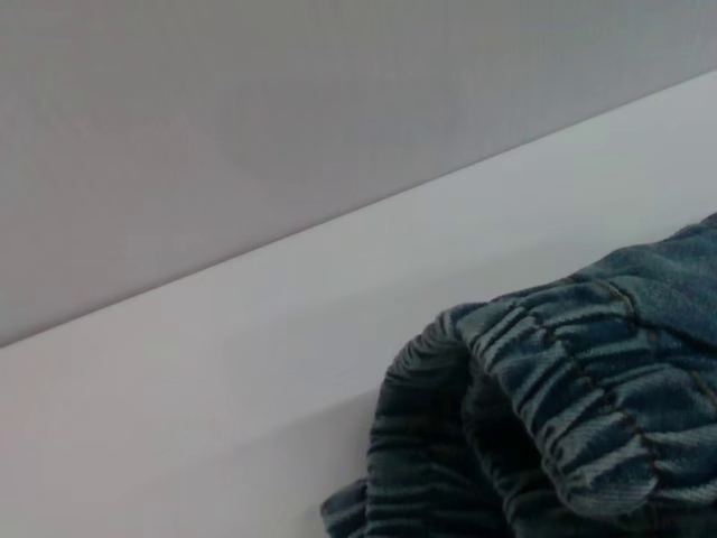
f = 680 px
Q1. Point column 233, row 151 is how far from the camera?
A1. 0.263m.

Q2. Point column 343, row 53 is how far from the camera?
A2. 0.248m.

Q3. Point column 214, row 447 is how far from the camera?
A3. 0.261m.

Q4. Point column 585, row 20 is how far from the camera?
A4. 0.276m.

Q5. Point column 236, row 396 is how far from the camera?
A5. 0.273m.

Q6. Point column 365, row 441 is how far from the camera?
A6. 0.251m.

